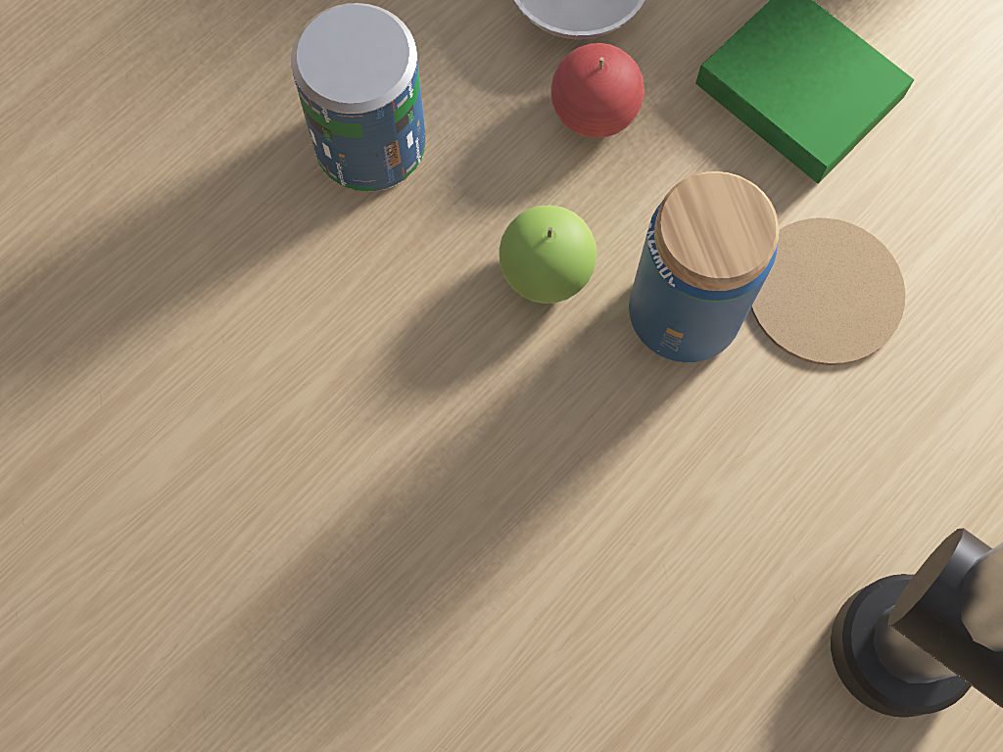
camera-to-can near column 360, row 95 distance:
74.1 cm
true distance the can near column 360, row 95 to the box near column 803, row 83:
29.9 cm
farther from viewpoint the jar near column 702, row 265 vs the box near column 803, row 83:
The box
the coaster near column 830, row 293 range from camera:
81.8 cm
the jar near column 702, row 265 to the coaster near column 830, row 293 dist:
16.7 cm
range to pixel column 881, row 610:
72.5 cm
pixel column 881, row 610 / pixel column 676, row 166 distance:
31.5 cm
